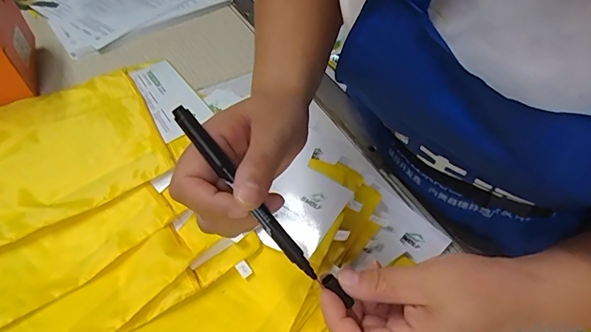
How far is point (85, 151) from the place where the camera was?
19.26 inches

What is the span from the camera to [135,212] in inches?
16.82

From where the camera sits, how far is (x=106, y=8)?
0.762 metres

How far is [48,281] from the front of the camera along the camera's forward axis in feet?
1.260

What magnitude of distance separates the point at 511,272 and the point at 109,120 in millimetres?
480

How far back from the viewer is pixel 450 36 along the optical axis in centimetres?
22.9

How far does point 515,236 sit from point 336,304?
0.791 feet

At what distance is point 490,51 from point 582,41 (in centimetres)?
4.0

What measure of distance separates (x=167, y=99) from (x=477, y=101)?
446 mm

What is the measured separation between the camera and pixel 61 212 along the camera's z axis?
42.1cm

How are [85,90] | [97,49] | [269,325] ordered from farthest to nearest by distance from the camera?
[97,49] > [85,90] > [269,325]

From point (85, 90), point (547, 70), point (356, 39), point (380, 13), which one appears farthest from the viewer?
point (85, 90)

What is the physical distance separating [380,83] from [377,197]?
177mm

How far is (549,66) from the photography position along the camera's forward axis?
210 millimetres

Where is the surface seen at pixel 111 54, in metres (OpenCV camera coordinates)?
(-0.295, -0.178, 0.671)

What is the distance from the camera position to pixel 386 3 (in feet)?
0.779

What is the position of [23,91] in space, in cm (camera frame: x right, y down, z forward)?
(-40.0, -11.0, 61.7)

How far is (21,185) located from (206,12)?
45.1 cm

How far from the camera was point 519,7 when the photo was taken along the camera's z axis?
210mm

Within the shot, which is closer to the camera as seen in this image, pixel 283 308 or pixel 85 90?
pixel 283 308

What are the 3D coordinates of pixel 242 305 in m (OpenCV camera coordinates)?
(-0.048, 0.126, 0.377)

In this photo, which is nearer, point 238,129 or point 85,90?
point 238,129

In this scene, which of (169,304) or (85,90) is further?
(85,90)
